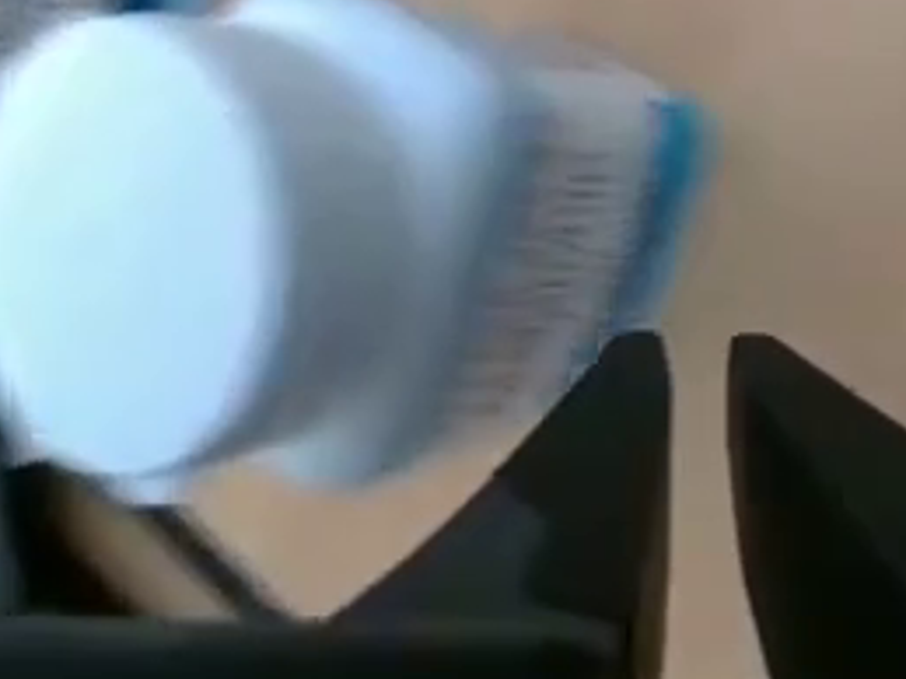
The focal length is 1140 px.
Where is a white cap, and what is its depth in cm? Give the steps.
Position in the image: (169, 194)
Edge pixels: (96, 18), (246, 448)
Apparent size = √((246 − 96)² + (448 − 18)²) = 455 px
True size ≈ 3.9 cm
Depth = focal length × true size / apparent size = 1140 × 3.9 / 455 = 9.8 cm
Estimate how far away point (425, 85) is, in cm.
10.7
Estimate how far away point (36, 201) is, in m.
0.099
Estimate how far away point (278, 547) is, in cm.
18.9
